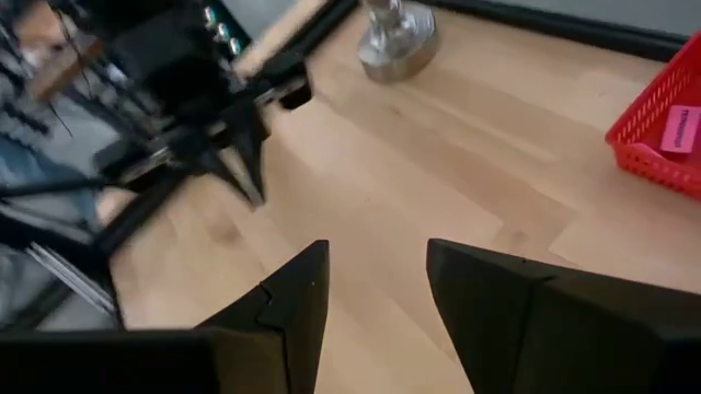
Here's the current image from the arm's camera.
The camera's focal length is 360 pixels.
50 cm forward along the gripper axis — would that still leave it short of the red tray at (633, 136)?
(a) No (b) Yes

(a) No

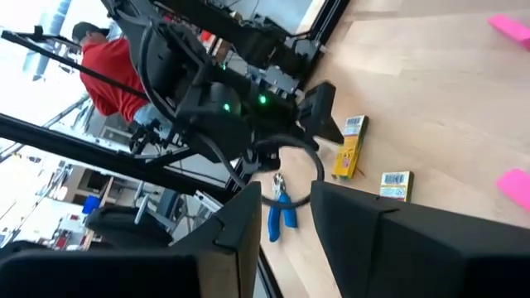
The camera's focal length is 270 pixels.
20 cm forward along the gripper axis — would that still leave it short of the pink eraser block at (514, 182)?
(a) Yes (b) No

(b) No

